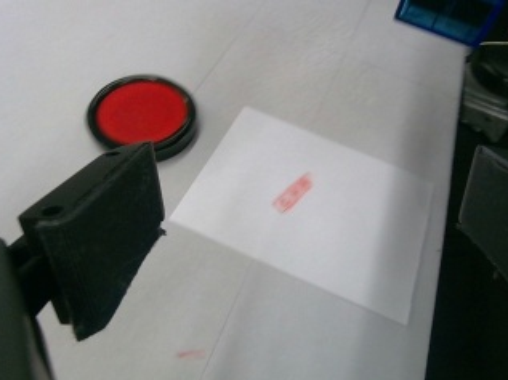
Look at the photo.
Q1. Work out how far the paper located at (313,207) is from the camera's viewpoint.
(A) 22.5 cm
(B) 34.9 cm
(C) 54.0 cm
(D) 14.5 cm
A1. (A) 22.5 cm

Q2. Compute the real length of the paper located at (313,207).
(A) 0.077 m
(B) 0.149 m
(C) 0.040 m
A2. (B) 0.149 m

